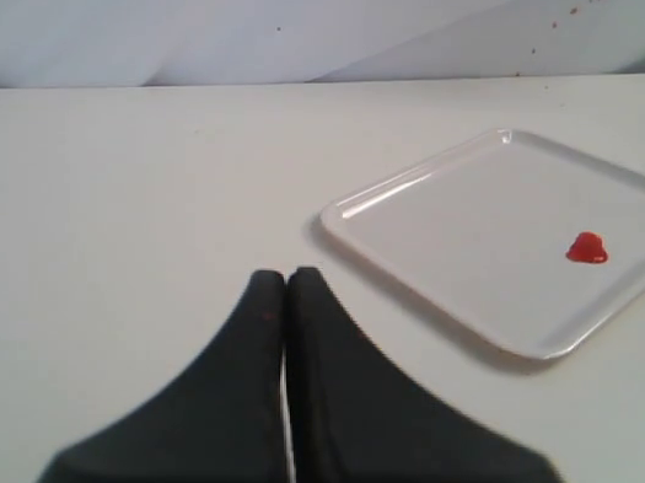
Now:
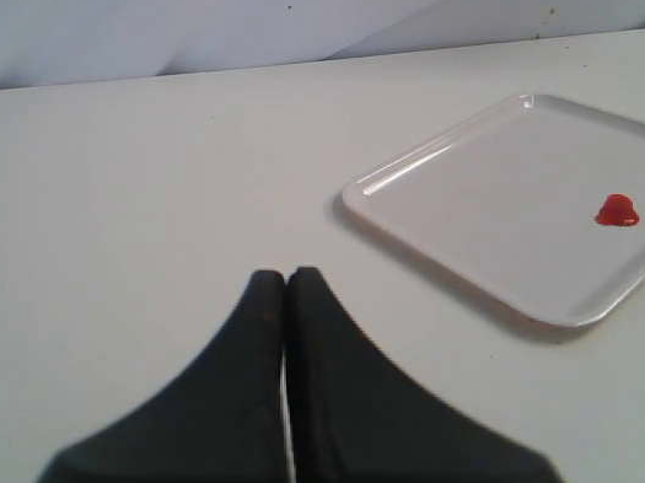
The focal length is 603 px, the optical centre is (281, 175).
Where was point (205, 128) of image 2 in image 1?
[189, 141]
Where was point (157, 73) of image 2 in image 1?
[144, 83]
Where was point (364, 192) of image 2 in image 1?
[343, 215]
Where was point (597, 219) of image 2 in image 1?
[568, 255]
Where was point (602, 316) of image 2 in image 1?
[570, 349]
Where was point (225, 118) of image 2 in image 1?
[209, 133]
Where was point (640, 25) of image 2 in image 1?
[617, 70]
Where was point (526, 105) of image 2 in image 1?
[504, 140]
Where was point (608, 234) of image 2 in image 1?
[578, 270]
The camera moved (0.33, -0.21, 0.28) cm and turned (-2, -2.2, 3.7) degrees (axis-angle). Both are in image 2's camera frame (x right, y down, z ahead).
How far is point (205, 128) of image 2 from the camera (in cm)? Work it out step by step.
Match in image 1: (189, 141)
Lens distortion: small
Corrected for the turn = (189, 141) rotated by (2, 2.2, -3.7) degrees = (210, 125)
Shift in x = 210 - 205 = 5 px, too small to triangulate
Depth: about 56.7 cm
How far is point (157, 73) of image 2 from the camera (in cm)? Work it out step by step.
Match in image 1: (144, 83)
Lens distortion: small
Corrected for the turn = (144, 83) rotated by (2, 2.2, -3.7) degrees = (161, 70)
Shift in x = 161 - 157 = 4 px, too small to triangulate
Depth: about 68.9 cm
